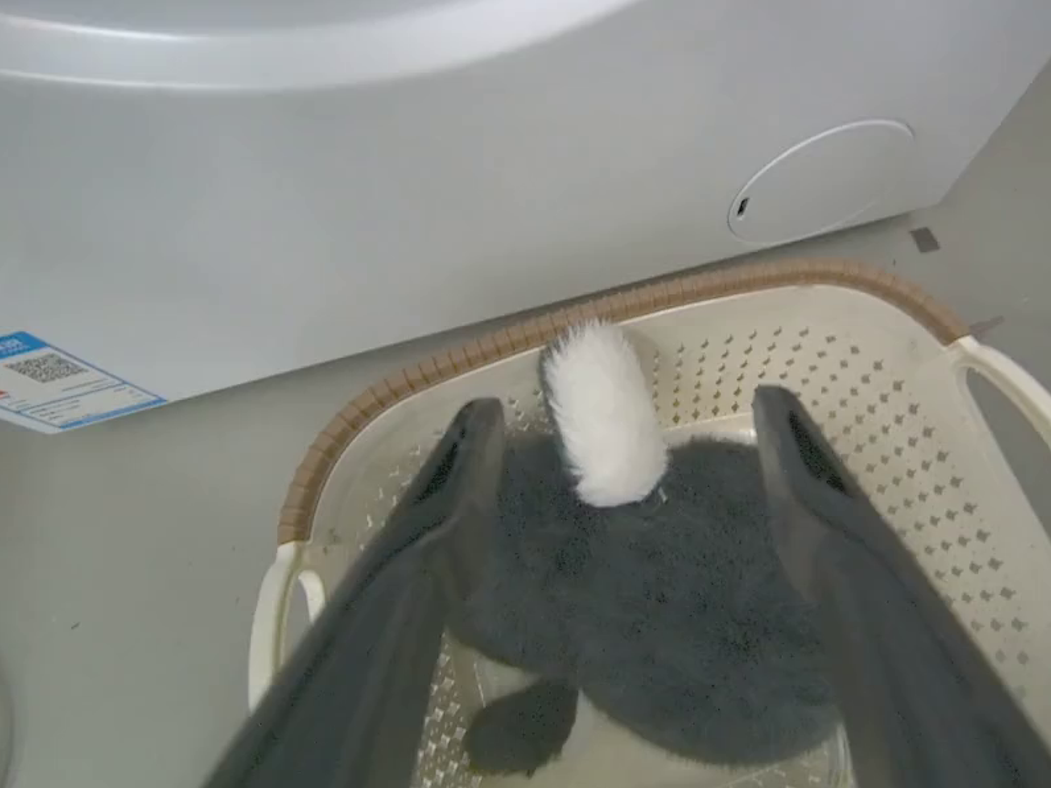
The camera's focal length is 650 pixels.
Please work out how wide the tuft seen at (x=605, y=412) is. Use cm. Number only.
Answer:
4.5
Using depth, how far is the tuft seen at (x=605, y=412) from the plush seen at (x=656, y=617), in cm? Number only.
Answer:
8.9
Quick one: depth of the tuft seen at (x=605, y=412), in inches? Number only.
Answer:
10.9
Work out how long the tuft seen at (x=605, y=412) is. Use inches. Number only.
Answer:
3.3
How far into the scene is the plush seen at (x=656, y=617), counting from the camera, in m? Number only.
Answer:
0.272
